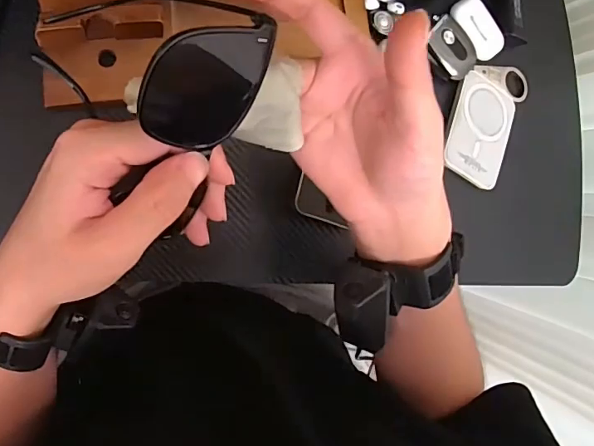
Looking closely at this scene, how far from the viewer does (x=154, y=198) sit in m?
0.21

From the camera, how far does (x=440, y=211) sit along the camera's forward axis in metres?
0.28

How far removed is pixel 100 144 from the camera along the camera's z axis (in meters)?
0.21

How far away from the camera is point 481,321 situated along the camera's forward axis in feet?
2.52

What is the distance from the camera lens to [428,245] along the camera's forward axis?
0.980 ft

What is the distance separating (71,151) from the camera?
204mm

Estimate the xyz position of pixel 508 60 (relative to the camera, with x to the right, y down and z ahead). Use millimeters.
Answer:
(224, -161, 469)

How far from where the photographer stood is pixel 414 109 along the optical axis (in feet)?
0.71

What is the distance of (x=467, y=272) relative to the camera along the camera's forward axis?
2.492 ft

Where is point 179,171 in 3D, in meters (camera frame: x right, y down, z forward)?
(-0.051, -0.023, 0.219)

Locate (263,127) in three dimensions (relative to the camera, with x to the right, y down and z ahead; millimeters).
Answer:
(-15, -48, 257)

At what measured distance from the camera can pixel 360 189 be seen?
28.1 cm
